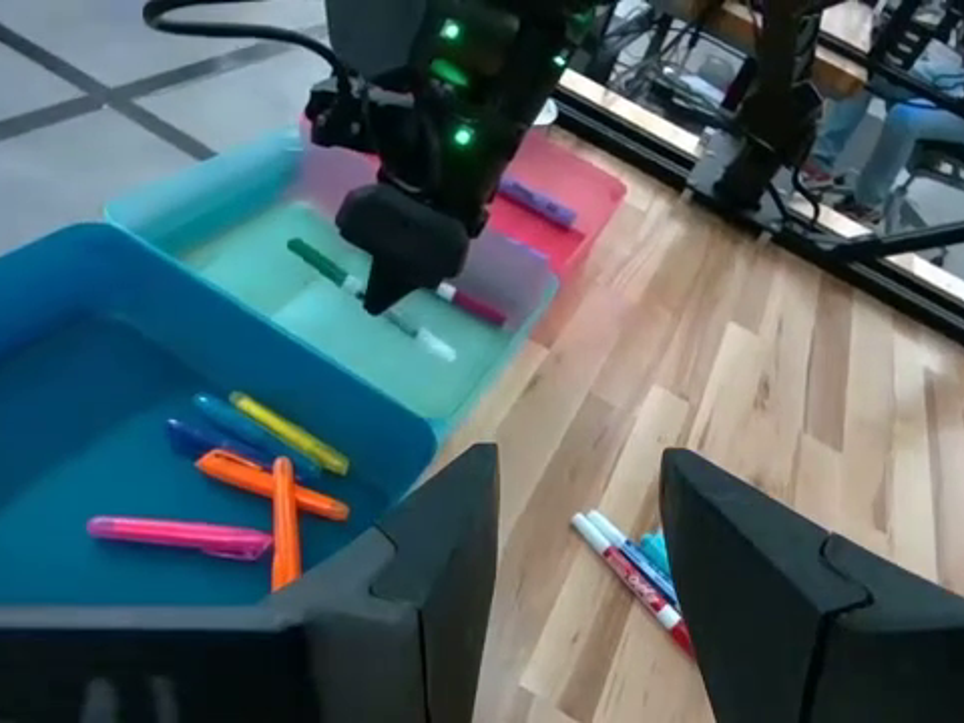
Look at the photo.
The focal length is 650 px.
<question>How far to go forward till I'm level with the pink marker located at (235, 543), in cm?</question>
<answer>Approximately 19.1cm.</answer>
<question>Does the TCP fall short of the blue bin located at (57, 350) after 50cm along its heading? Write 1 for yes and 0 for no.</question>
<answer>0</answer>
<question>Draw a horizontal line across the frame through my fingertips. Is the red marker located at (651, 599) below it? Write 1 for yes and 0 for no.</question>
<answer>1.</answer>
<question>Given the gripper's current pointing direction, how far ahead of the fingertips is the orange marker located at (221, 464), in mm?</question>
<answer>Approximately 226mm.</answer>
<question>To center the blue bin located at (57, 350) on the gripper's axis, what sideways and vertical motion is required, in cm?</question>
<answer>Left: 29.8cm, down: 6.8cm.</answer>
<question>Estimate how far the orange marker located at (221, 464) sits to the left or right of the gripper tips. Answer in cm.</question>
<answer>Left: 18.5cm.</answer>
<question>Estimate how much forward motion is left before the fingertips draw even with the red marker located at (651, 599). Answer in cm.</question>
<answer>Approximately 23.4cm.</answer>
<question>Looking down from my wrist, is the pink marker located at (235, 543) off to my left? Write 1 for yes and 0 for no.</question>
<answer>1</answer>
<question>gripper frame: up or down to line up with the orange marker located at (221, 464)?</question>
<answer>Down.</answer>
